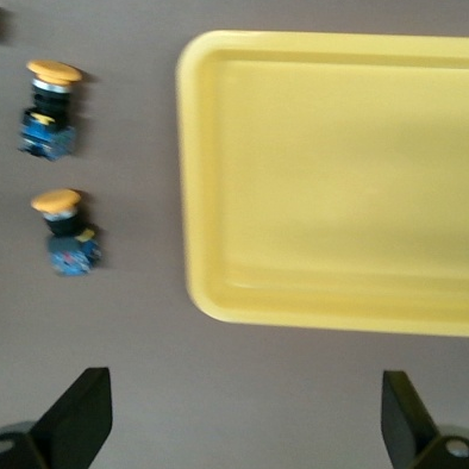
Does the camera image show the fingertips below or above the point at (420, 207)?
below
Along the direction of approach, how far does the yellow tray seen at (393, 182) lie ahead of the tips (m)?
~0.258 m
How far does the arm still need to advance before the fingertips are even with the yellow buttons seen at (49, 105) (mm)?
~235 mm
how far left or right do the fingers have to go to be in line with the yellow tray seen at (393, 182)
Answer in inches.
right by 4.4 in
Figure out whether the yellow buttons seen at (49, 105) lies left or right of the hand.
left
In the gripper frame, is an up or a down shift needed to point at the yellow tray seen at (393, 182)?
up
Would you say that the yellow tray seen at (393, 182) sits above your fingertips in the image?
yes
